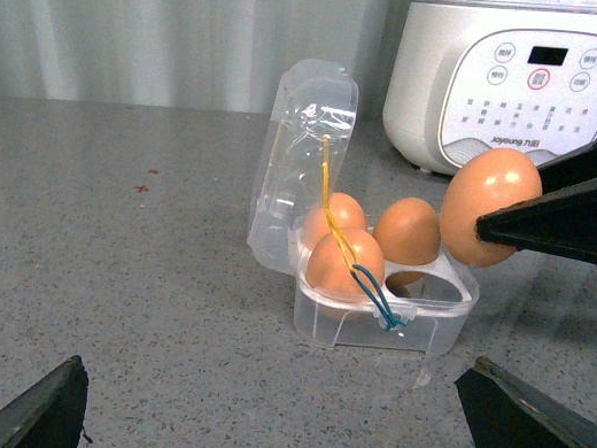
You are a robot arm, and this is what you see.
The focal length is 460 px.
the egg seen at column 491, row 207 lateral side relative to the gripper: Right.
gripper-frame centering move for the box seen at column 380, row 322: 0.068 metres to the right, then 0.070 metres down.
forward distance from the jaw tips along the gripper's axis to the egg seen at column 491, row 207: 0.120 metres.
